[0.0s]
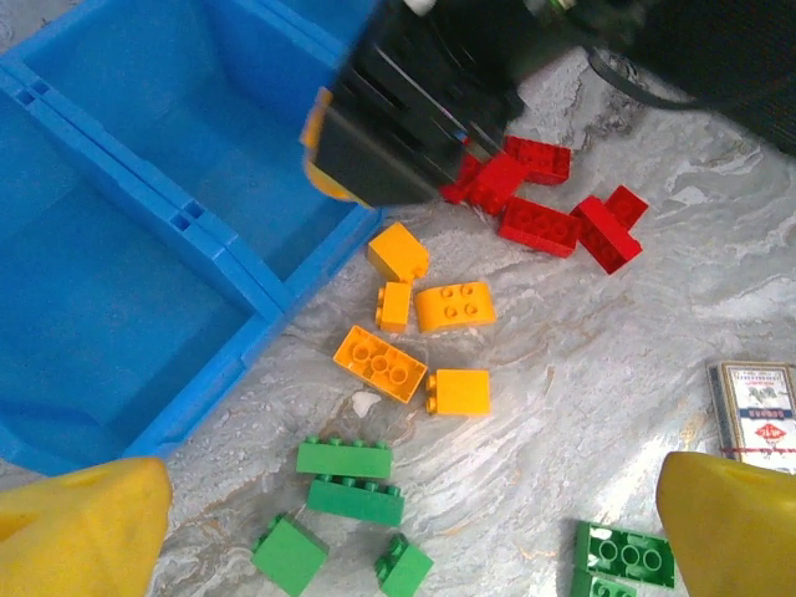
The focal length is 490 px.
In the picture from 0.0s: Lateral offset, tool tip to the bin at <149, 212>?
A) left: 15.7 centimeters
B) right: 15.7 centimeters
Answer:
A) left: 15.7 centimeters
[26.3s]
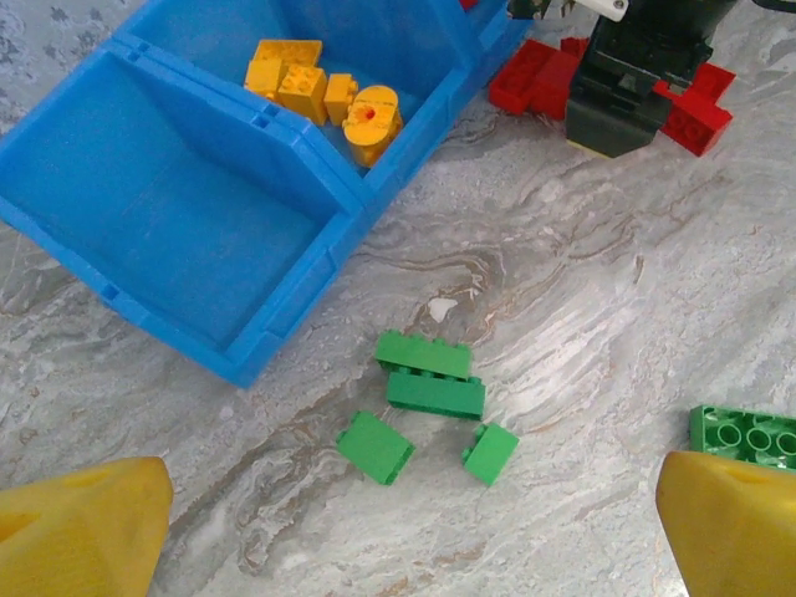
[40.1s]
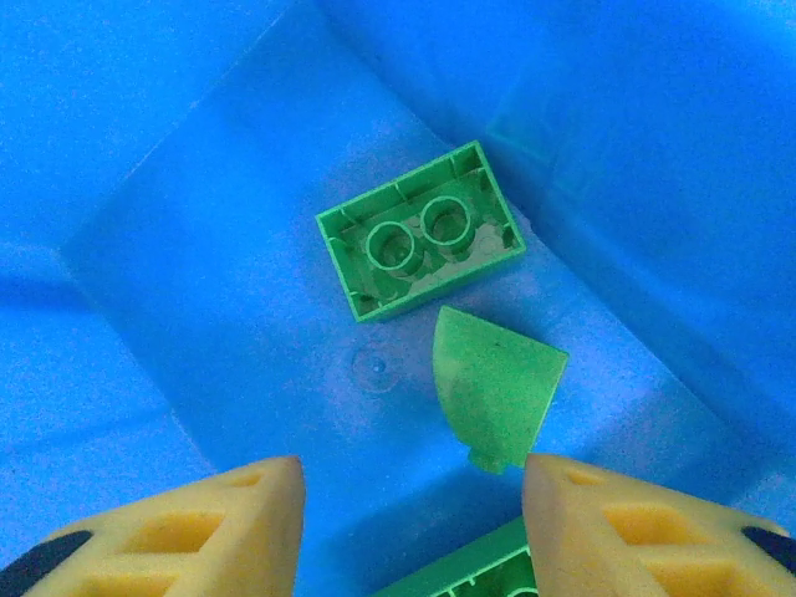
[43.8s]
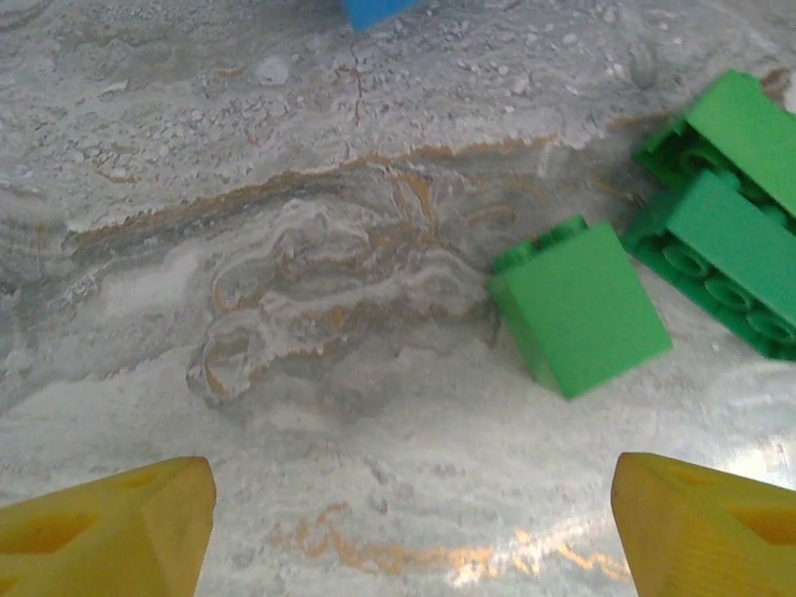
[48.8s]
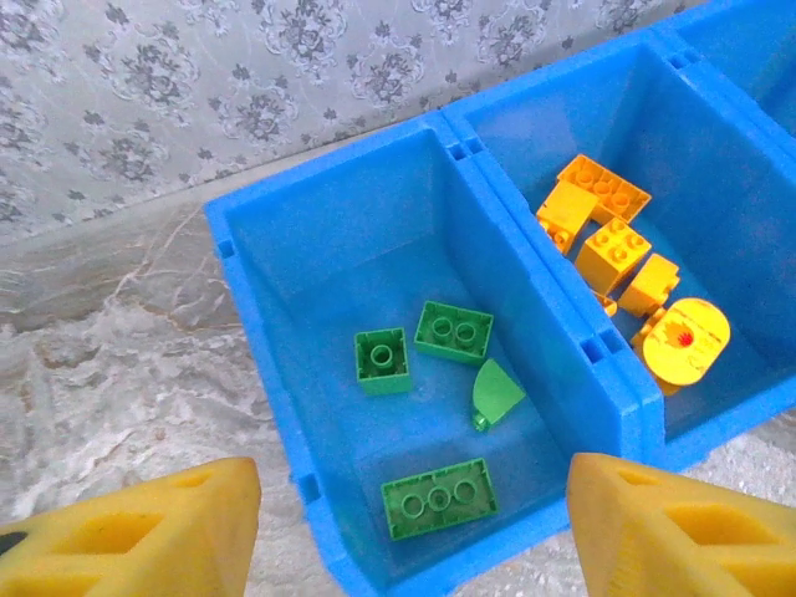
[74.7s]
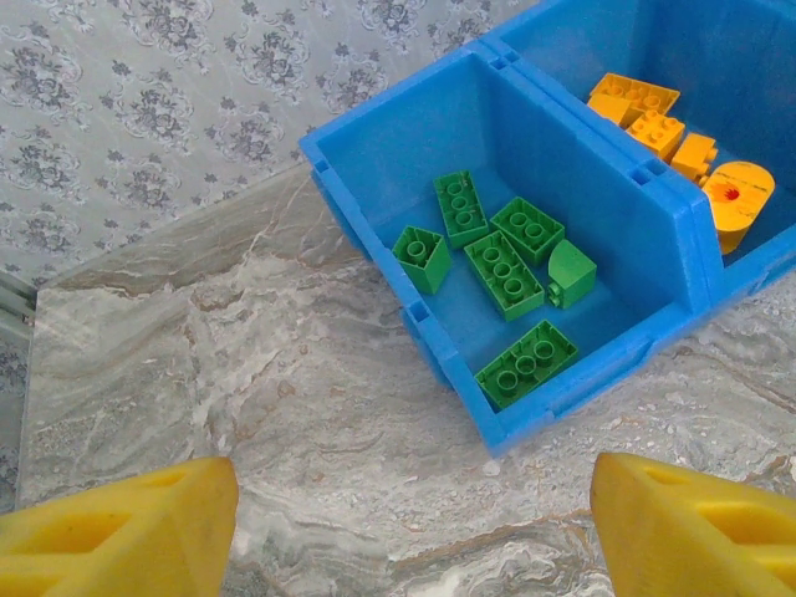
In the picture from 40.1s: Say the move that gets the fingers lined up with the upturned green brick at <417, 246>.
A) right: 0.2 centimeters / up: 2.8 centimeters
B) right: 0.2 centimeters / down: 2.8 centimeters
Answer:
A) right: 0.2 centimeters / up: 2.8 centimeters
